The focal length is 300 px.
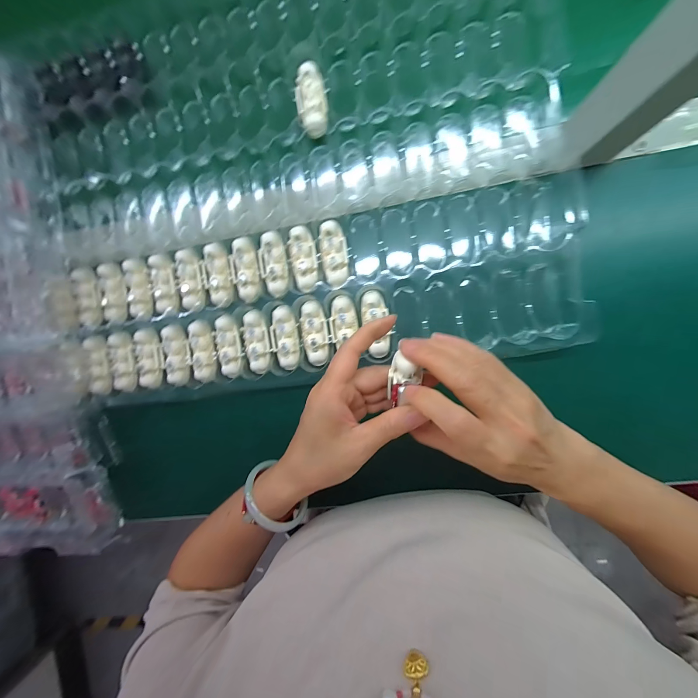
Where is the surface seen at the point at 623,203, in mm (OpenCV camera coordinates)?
(250, -133, 269)

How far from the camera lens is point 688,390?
278 millimetres

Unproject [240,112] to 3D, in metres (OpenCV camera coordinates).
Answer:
(-0.111, -0.241, 0.301)

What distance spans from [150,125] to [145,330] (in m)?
0.215

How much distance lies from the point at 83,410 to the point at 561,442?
42.0 centimetres

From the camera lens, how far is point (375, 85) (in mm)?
281

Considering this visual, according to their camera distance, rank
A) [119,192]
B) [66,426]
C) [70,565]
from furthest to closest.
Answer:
[70,565] → [119,192] → [66,426]

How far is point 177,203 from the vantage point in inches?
12.68

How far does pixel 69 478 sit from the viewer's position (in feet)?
0.912

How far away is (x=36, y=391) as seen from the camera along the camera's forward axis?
28.5 cm

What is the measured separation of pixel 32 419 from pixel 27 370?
0.171 feet

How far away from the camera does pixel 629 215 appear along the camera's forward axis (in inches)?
10.64

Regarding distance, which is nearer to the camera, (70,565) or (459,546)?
(459,546)

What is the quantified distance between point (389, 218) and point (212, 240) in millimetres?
182

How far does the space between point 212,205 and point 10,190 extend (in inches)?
6.70

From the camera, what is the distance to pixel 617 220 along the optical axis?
27.1 cm

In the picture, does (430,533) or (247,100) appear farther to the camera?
(247,100)

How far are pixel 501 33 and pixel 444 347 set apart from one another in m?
0.297

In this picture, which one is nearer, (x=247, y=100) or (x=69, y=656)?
(x=247, y=100)

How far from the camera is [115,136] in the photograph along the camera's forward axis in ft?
1.037

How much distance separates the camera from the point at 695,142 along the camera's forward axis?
256 millimetres

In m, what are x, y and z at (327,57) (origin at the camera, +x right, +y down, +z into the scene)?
(-0.020, -0.280, 0.283)

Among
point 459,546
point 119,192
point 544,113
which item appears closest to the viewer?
point 459,546
